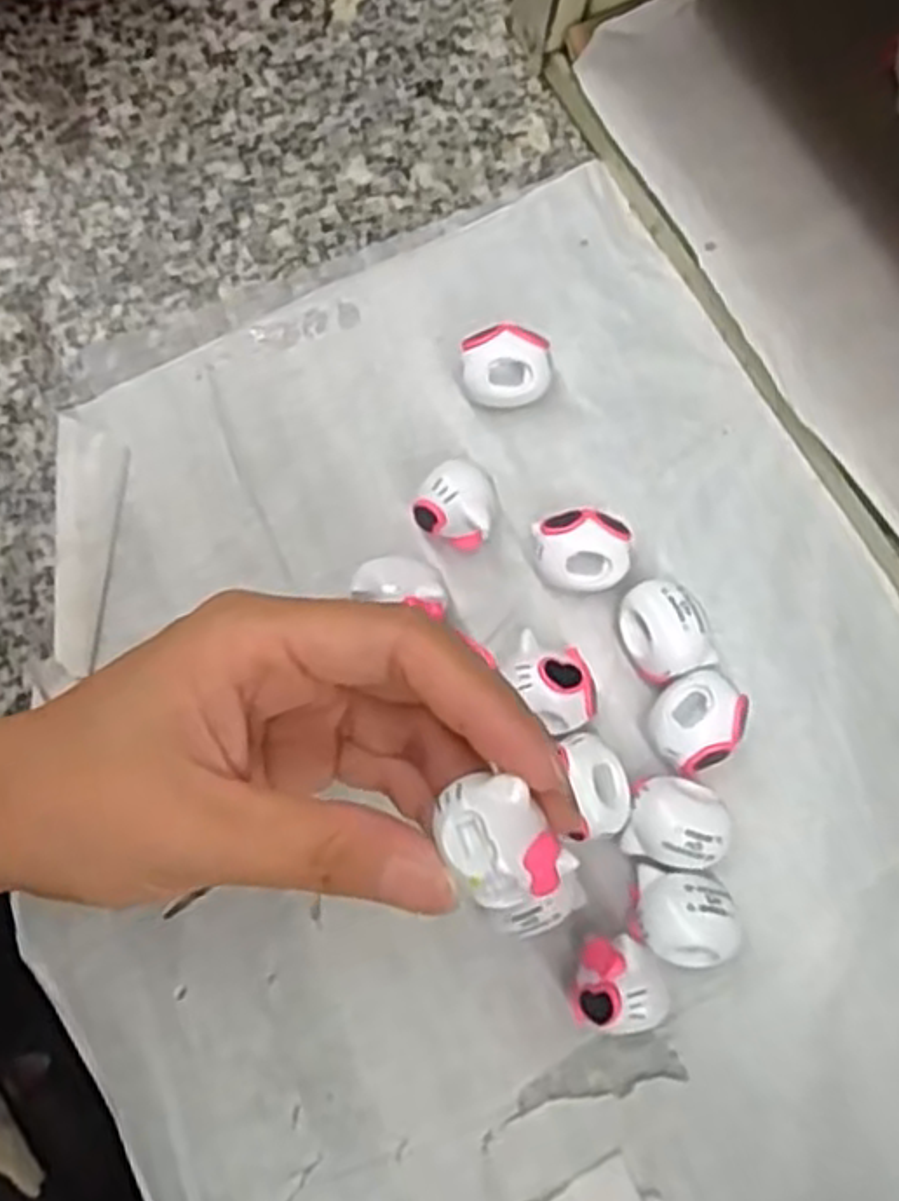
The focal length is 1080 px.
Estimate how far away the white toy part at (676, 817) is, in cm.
27.2
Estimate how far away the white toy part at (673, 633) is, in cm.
28.3
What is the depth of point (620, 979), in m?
0.25
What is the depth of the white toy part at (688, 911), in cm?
26.7
